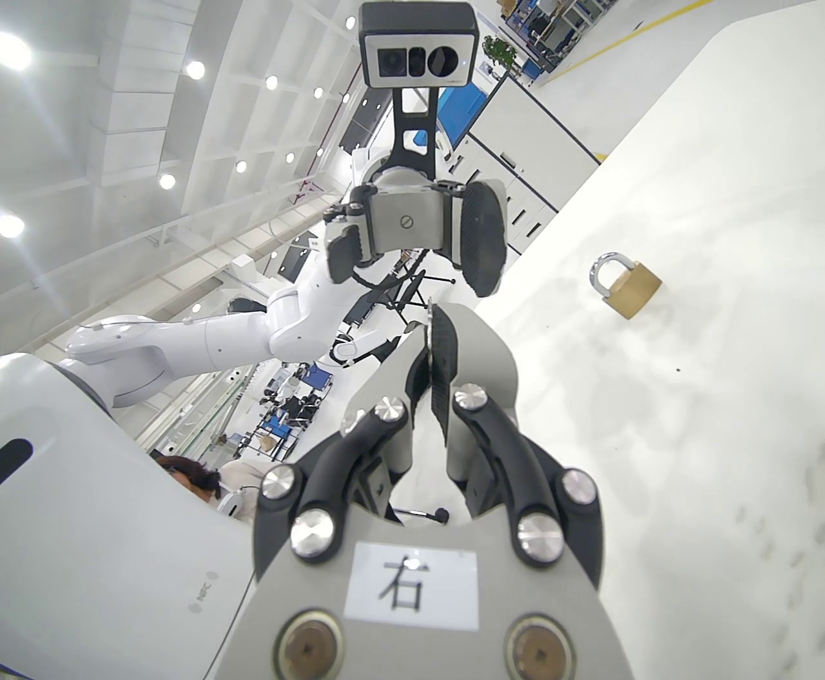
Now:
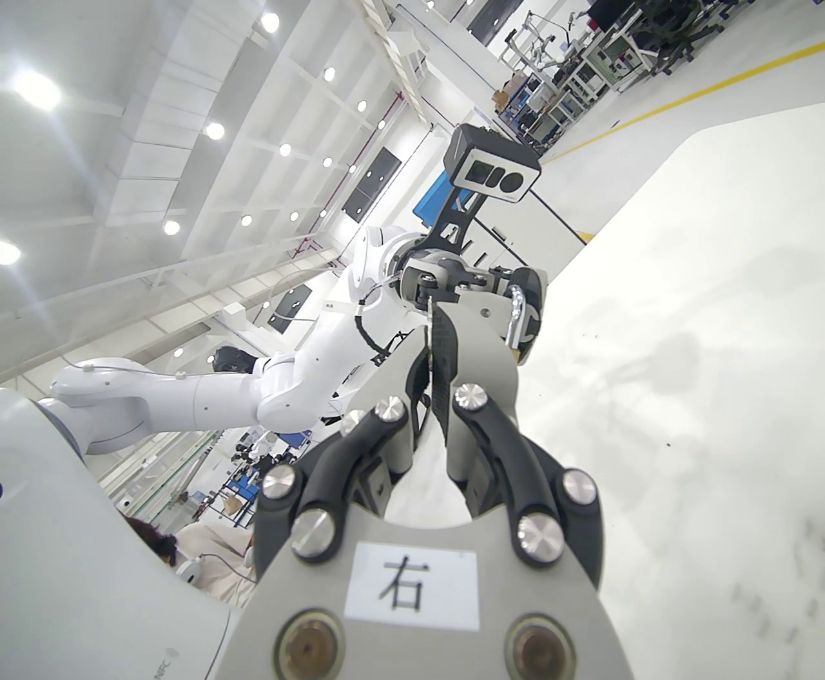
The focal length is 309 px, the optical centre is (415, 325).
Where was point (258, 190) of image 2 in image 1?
[249, 131]
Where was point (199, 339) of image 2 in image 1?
[214, 293]
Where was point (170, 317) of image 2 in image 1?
[182, 273]
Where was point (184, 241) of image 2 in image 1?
[181, 194]
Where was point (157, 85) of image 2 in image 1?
[129, 27]
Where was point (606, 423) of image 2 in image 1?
[614, 350]
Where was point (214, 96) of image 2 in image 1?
[189, 30]
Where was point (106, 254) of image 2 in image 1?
[107, 217]
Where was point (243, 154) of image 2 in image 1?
[229, 93]
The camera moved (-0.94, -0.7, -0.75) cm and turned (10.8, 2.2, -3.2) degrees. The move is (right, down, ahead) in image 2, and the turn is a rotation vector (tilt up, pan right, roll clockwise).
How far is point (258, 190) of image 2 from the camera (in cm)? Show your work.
Match in image 1: (249, 131)
Lens distortion: too large to triangulate
Estimated depth ≈ 463.1 cm
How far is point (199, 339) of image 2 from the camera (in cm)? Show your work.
Match in image 1: (214, 293)
Lens distortion: too large to triangulate
Estimated depth ≈ 499.2 cm
